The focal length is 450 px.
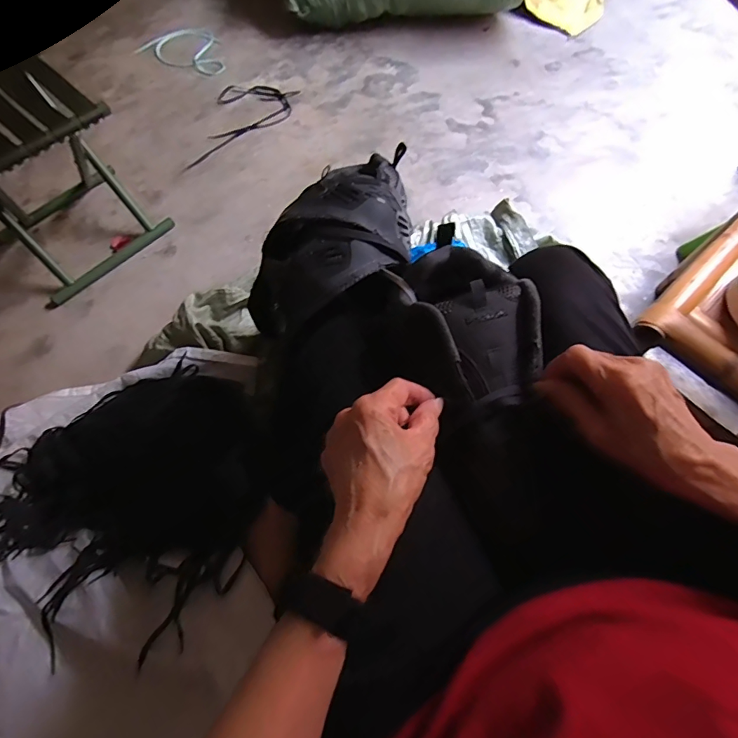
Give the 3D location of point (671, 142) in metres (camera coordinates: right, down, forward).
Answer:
(0.812, -0.607, 1.203)

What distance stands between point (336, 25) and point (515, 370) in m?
1.470

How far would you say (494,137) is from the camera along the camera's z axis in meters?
1.194

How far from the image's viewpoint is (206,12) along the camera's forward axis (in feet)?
4.691

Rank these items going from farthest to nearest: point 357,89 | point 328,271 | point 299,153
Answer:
point 357,89
point 299,153
point 328,271

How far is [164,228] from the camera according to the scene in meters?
1.036

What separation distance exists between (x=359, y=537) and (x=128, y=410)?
631 millimetres

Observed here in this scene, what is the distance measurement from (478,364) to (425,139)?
1009 mm

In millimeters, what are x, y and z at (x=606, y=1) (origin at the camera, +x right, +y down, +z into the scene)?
(791, -1226, 1495)

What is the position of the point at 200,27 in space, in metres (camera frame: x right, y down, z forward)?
(-0.528, -1.069, 1.403)

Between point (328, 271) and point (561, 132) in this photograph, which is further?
point (561, 132)

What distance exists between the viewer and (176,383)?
30.89 inches

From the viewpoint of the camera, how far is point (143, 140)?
3.879ft

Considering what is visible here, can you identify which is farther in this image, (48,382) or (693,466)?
(48,382)

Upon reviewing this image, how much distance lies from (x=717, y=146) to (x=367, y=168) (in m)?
1.175

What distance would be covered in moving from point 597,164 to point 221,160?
978 millimetres

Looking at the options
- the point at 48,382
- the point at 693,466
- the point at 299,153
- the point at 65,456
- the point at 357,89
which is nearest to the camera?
the point at 693,466

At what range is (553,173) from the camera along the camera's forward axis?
1125 mm

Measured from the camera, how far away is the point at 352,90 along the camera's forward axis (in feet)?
4.207

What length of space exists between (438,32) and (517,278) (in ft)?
4.426

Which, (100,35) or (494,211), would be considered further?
(100,35)

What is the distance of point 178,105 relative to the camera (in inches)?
49.19

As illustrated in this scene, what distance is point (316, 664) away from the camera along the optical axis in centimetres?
24.1
